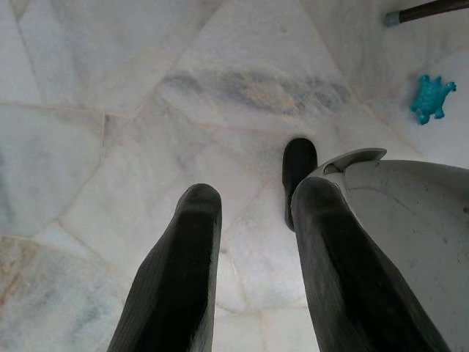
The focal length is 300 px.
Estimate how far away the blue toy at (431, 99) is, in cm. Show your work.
Physical size ≈ 9.6 cm
Endpoints: (421, 124), (440, 78)
Apparent size = √((440 − 421)² + (124 − 78)²) = 50 px
Depth = focal length × physical size / apparent size = 300 × 9.6 / 50 = 57.6 cm
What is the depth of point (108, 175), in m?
0.662
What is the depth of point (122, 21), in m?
0.635
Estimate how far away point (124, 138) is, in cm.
65.0
